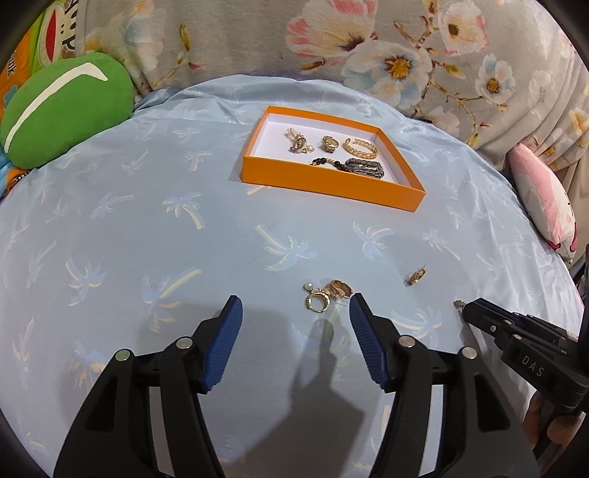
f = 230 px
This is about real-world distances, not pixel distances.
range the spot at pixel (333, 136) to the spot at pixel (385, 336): 13.8 in
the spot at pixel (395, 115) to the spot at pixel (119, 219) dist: 19.9 in
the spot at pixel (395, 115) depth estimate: 15.6 in
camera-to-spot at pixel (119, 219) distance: 6.4 in
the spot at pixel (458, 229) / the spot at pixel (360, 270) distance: 7.4 in
